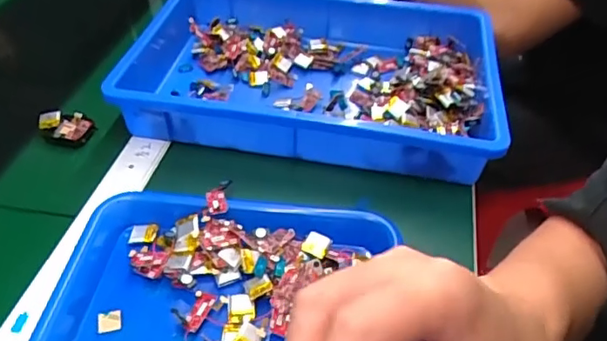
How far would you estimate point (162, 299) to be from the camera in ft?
1.296

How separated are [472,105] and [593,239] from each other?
22.5cm

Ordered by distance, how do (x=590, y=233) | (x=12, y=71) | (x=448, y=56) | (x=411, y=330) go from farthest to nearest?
1. (x=12, y=71)
2. (x=448, y=56)
3. (x=590, y=233)
4. (x=411, y=330)

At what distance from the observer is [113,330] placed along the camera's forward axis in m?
0.383

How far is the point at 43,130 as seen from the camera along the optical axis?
530 millimetres

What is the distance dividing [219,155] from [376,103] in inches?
6.73

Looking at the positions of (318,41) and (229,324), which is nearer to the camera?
(229,324)

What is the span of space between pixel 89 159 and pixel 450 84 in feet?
1.230

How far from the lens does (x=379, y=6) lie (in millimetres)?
630

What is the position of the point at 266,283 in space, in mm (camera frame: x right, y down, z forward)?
(-27, 83, 394)

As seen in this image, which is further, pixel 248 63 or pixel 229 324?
pixel 248 63

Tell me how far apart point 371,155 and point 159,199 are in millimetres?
191

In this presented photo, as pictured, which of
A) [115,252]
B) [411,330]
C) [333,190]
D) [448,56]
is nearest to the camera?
[411,330]

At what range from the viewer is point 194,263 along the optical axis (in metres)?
0.414

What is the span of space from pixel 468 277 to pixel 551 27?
20.56 inches

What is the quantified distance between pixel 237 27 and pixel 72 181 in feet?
0.871

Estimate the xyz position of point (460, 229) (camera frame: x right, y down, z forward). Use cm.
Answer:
(14.5, 5.4, 49.6)

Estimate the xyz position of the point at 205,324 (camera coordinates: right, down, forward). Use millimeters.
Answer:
(-71, 111, 384)

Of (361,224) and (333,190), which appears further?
(333,190)

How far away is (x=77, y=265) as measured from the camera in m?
0.420

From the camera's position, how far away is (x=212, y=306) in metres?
0.390

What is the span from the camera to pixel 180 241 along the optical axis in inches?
16.69

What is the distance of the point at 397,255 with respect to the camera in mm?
225
